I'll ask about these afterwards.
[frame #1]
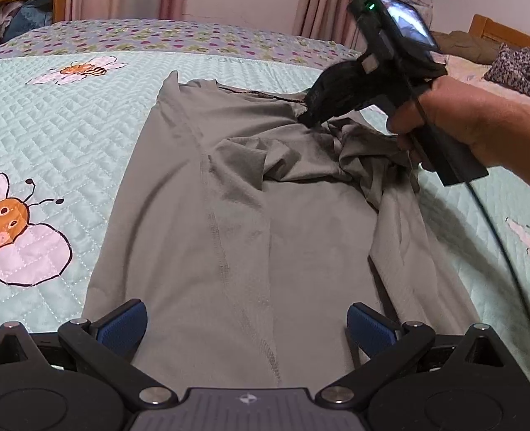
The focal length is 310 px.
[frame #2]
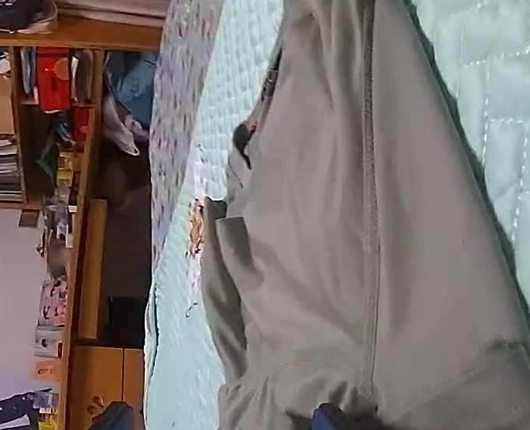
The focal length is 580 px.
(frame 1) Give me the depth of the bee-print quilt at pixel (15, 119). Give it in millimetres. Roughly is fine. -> Roughly 264mm.
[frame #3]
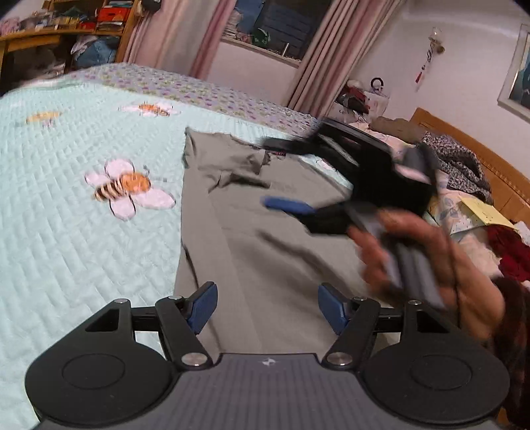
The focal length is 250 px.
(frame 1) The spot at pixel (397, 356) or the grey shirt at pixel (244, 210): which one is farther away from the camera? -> The grey shirt at pixel (244, 210).
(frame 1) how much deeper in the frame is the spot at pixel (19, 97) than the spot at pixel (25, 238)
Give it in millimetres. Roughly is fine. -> Roughly 160mm.
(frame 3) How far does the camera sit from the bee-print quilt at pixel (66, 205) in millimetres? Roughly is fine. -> Roughly 215mm.
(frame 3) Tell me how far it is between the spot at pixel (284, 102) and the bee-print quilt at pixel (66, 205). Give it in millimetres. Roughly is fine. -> Roughly 2362mm.
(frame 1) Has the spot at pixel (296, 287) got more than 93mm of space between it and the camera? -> Yes.
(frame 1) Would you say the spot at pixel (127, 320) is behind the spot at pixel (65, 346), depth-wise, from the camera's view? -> Yes.
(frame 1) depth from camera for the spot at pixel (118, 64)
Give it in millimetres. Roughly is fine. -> Roughly 470mm.
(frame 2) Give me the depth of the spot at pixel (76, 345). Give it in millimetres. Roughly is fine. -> Roughly 1675mm.
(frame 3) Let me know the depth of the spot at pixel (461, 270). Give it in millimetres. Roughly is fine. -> Roughly 158mm.
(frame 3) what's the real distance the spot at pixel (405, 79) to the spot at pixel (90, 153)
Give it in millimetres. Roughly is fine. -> Roughly 2592mm.
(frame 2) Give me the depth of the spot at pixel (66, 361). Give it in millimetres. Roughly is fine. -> Roughly 1593mm.
